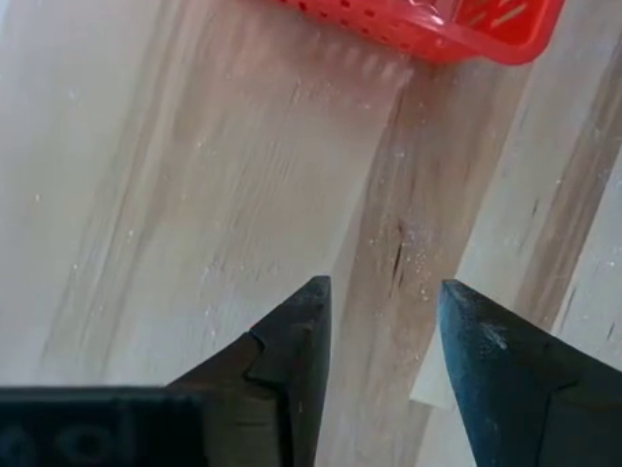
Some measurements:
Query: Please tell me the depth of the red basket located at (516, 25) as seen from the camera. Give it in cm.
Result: 11.3
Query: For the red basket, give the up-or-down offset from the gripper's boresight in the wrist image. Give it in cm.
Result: 6.6 up
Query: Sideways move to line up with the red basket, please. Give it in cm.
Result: 3.2 to the right
